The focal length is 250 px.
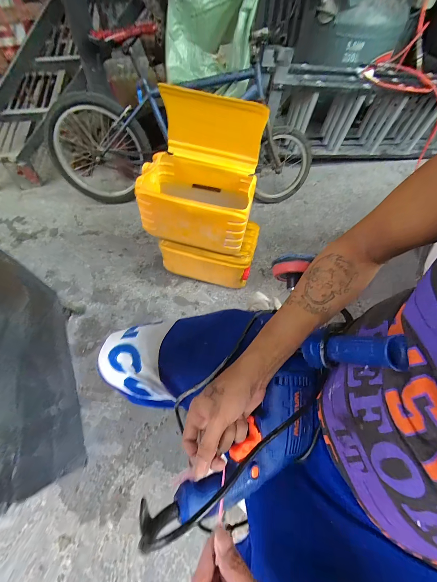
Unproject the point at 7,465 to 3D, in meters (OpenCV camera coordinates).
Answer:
(-0.154, 0.128, 0.181)

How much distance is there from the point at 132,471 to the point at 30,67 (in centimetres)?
212.5

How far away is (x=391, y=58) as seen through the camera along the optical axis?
4.726 feet

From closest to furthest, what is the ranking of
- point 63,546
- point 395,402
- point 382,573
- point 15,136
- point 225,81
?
point 395,402, point 382,573, point 63,546, point 225,81, point 15,136

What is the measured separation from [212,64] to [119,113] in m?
0.47

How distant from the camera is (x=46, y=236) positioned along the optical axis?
1.33 m

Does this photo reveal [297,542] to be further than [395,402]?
Yes

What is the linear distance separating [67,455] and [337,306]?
0.35 meters

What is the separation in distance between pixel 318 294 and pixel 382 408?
0.459ft

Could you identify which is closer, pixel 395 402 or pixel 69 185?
pixel 395 402

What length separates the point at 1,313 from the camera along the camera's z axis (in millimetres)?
237

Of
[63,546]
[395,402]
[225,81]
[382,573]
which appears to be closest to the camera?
[395,402]

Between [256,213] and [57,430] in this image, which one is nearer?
[57,430]

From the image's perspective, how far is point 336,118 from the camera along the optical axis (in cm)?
151.2

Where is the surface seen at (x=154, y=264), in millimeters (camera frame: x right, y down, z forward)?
(-314, -133, 1222)

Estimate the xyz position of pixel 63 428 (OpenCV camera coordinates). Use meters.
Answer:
(-0.159, 0.142, 0.254)

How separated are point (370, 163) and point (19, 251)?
85.49 inches

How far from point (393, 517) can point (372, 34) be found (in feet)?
7.56

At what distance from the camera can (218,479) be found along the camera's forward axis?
28.6 centimetres

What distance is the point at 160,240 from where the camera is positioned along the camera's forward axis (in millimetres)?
1028

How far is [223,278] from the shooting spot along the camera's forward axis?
1103 millimetres

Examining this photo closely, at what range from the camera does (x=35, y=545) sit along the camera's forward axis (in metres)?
0.70

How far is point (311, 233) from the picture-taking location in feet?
4.49
